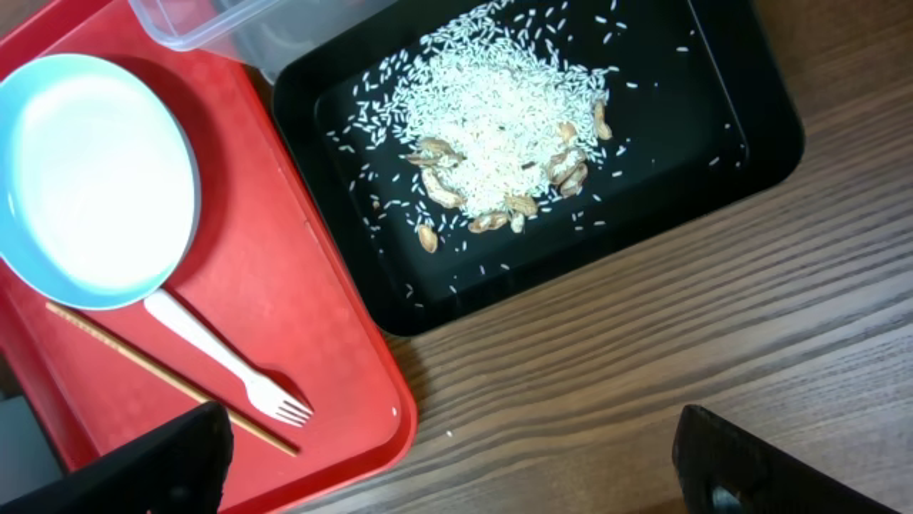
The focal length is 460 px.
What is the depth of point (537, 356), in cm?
32.3
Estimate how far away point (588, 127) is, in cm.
29.3
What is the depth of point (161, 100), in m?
0.336
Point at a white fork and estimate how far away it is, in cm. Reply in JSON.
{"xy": [274, 401], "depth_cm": 35.3}
